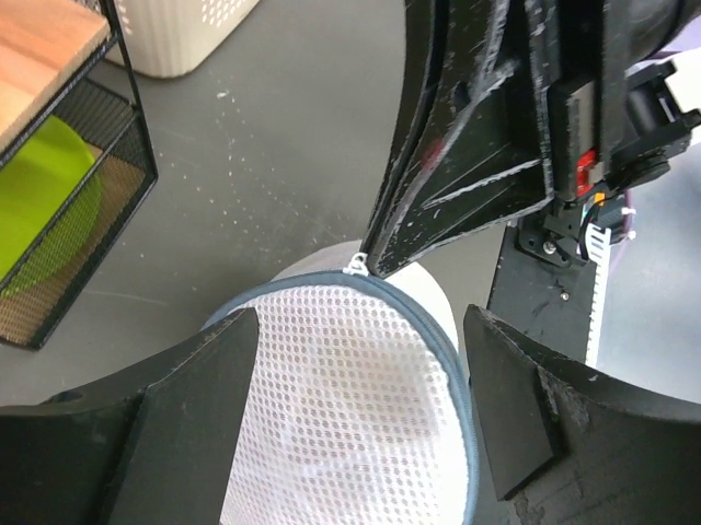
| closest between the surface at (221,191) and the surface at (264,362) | The surface at (264,362) |
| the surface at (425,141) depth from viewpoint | 15.4 centimeters |
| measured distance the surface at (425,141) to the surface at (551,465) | 11.2 centimeters |
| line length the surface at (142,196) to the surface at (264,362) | 23.2 centimeters |
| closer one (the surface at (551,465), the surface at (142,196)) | The surface at (551,465) |
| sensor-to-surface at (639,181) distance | 36.7 centimeters |
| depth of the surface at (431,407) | 16.4 centimeters |
